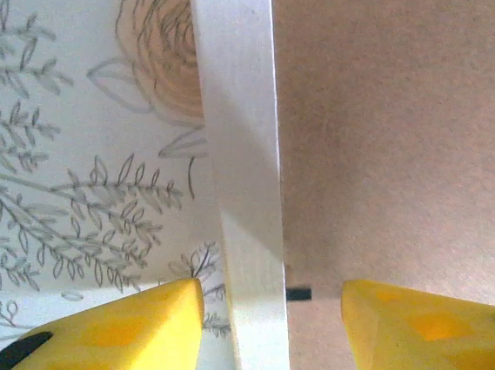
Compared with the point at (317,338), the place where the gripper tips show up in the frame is higher.
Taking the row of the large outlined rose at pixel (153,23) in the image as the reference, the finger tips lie below it.
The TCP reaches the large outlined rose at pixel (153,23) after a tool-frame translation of 3.1 centimeters left, 6.8 centimeters up and 1.5 centimeters forward.
